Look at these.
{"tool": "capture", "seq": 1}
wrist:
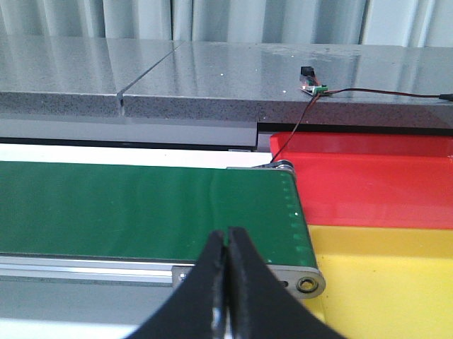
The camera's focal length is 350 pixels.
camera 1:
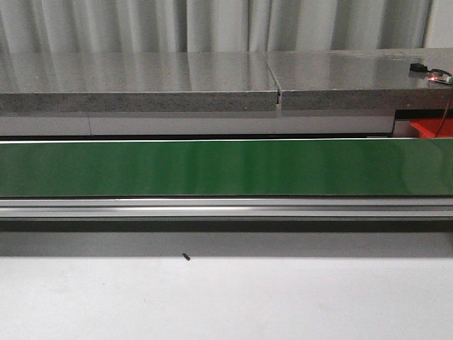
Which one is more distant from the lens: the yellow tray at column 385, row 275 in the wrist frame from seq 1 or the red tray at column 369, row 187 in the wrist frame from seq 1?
the red tray
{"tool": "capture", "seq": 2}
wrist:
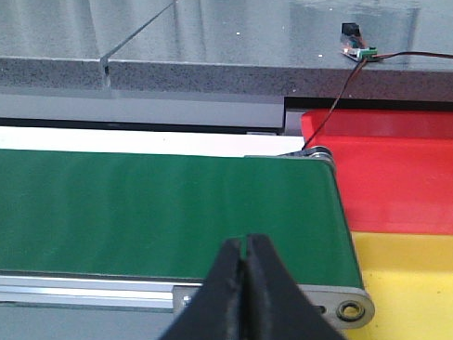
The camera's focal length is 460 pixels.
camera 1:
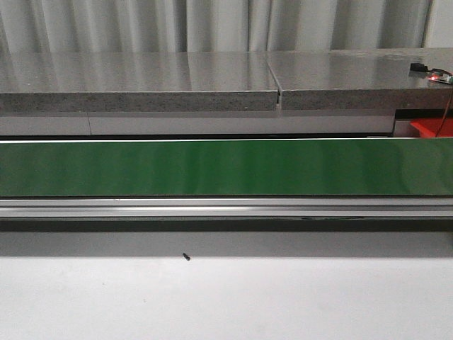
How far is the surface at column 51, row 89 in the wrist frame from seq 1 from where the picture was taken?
58.0 cm
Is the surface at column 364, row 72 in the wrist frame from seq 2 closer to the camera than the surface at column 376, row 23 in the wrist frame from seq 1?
yes
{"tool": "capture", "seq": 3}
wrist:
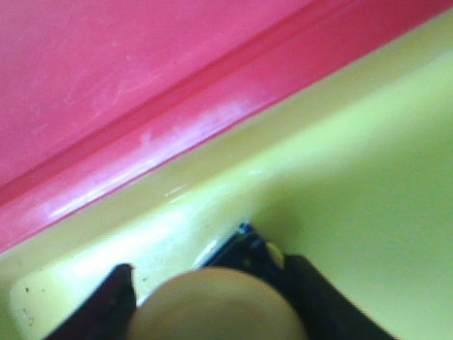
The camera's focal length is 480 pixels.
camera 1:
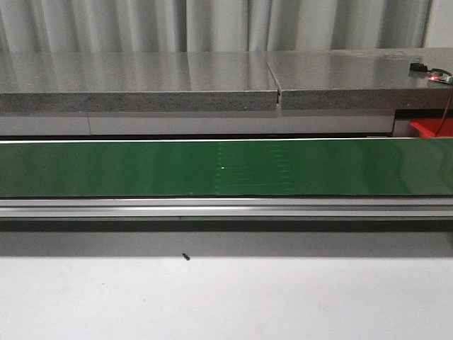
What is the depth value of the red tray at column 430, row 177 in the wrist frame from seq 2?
50.4 cm
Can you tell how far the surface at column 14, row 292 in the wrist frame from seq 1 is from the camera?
32.0 cm
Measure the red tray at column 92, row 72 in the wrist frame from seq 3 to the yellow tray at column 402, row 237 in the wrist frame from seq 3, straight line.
12.6 cm
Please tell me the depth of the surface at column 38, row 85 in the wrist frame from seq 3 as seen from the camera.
18.3 cm
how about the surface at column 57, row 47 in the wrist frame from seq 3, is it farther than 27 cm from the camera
no
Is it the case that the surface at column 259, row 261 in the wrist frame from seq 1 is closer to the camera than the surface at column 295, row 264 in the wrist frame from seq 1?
yes
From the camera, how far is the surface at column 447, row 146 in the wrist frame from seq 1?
57.1 cm
